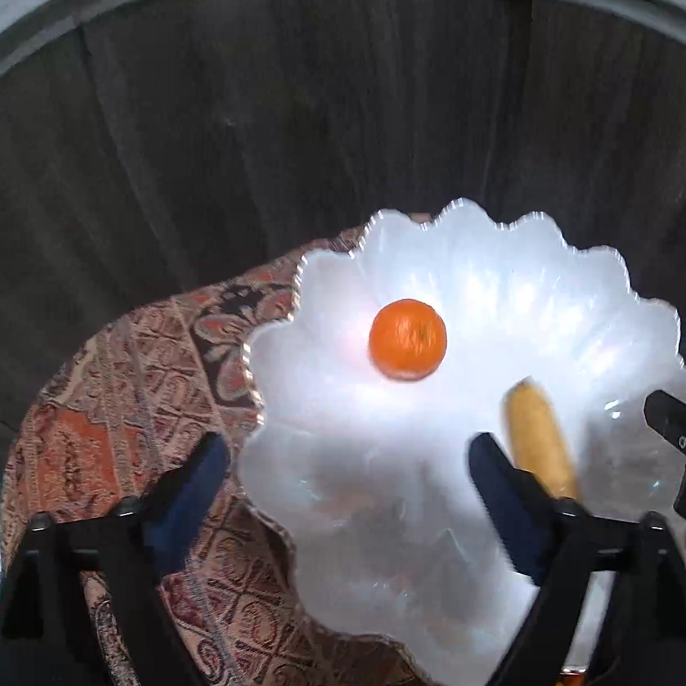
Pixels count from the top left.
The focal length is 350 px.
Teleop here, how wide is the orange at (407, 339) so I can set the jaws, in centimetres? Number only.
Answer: 4.6
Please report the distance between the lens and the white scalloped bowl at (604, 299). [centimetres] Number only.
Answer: 19.8
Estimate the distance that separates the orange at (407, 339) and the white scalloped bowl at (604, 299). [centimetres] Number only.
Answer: 15.4
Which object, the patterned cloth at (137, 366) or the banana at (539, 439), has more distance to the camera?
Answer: patterned cloth
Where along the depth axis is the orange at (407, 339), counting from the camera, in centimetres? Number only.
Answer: 19.1
